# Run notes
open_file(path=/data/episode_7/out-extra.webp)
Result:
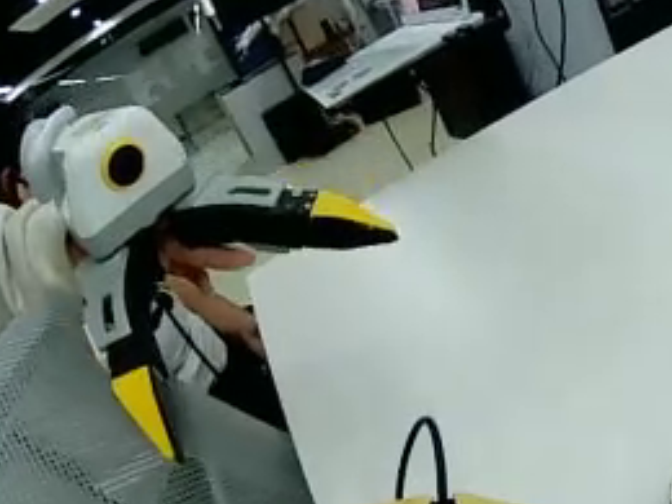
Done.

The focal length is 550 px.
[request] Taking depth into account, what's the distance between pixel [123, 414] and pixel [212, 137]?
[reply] About 5.38 m.
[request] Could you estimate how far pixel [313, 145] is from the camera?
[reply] About 4.02 m.
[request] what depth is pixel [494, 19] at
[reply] About 0.78 m.
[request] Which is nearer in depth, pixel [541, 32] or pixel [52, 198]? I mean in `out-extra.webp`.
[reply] Pixel [52, 198].
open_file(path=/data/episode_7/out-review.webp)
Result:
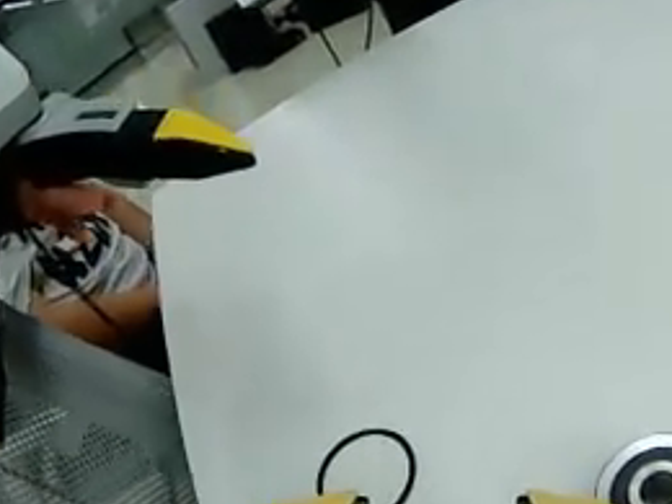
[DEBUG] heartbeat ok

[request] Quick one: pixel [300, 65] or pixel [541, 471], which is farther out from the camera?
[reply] Pixel [300, 65].
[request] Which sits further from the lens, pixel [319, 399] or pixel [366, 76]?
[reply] Pixel [366, 76].
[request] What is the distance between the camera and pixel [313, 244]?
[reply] About 0.34 m.
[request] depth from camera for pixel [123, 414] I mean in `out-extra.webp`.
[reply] About 0.29 m.
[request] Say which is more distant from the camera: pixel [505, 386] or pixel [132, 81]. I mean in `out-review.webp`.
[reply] Pixel [132, 81].
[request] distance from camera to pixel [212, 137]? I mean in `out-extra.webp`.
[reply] About 5.40 m.
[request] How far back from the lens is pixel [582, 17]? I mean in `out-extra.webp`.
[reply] About 1.88 m.
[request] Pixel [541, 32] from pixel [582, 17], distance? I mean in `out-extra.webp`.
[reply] About 0.23 m.
